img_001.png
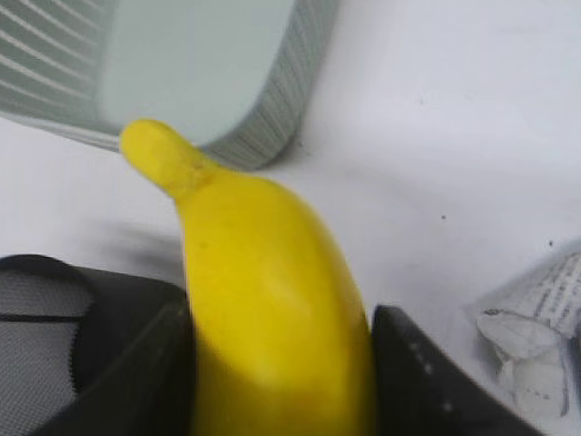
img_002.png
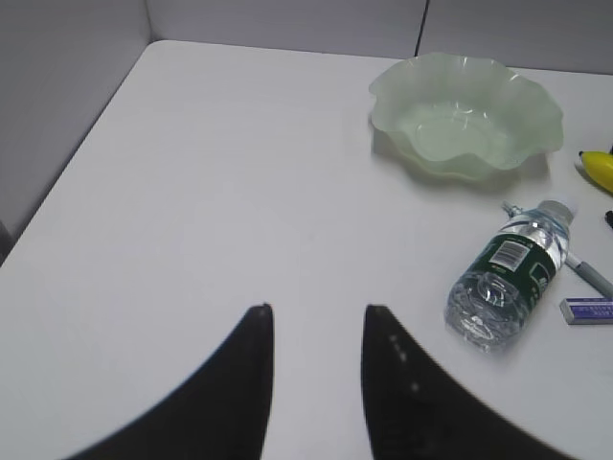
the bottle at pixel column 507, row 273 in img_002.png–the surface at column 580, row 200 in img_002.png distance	20.5 centimeters
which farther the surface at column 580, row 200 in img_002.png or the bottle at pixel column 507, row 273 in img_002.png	The surface at column 580, row 200 in img_002.png
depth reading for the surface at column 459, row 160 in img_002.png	48.3 centimeters
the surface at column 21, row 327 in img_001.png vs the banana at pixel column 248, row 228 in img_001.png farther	The surface at column 21, row 327 in img_001.png
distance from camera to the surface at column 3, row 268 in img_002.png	42.3 centimeters
